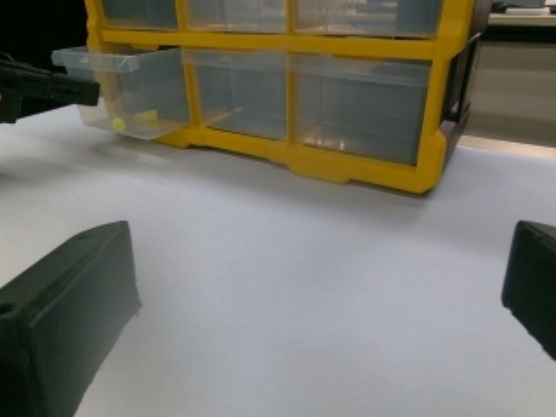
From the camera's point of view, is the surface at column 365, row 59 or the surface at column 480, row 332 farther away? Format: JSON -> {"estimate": "surface at column 365, row 59"}
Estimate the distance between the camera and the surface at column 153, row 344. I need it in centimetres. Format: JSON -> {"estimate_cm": 19}
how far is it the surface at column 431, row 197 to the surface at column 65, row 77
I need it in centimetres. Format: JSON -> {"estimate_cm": 34}
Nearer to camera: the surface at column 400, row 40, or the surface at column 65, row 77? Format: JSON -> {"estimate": "surface at column 400, row 40"}
